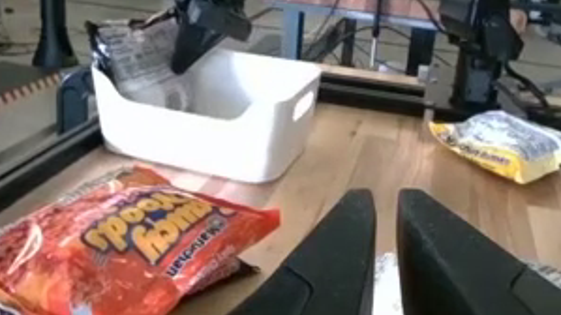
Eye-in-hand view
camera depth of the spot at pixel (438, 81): 80.6 cm
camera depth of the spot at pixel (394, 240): 48.2 cm
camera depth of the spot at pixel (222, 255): 35.0 cm
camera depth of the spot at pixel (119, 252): 33.5 cm
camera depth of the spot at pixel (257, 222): 37.5 cm
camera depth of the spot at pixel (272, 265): 44.3 cm
